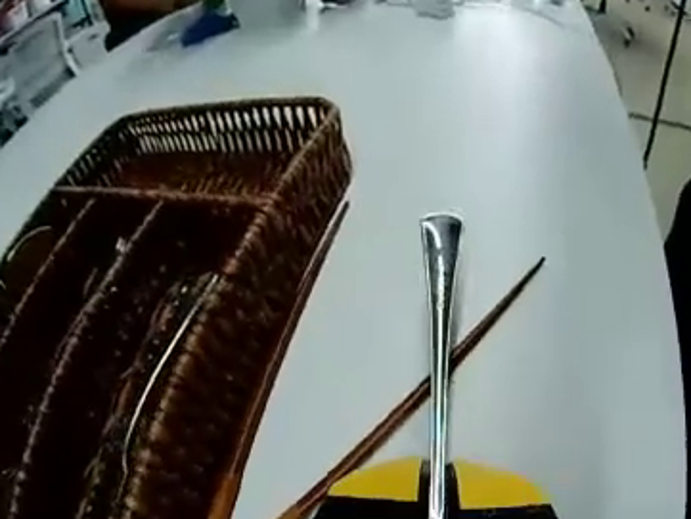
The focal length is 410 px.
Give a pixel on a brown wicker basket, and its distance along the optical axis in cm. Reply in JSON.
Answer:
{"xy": [286, 179], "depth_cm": 20.3}

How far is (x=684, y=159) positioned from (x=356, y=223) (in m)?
1.717

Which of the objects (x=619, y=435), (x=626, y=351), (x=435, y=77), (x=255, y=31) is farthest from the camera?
(x=255, y=31)

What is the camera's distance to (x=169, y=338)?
0.216 meters

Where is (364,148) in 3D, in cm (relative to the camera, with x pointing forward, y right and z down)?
(29.8, 1.2, -8.3)

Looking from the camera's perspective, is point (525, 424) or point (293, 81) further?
point (293, 81)

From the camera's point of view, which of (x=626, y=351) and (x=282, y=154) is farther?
(x=282, y=154)

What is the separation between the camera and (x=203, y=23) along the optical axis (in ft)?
2.094

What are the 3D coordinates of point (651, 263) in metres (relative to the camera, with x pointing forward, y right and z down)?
(0.182, 0.172, 0.002)

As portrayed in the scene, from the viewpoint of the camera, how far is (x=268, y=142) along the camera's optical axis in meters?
0.295

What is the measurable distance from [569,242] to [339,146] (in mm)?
153

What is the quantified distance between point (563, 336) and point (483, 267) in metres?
0.058

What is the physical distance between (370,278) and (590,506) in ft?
0.516

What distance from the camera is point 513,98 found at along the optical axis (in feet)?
1.025

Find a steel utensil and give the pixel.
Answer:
(437, 361)

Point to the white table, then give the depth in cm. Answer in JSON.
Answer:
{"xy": [515, 131], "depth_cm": 28.1}

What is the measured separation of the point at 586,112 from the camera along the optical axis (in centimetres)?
28.5

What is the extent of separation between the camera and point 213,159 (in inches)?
12.69

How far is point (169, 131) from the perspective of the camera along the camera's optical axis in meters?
0.328

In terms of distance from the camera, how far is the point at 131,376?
204mm
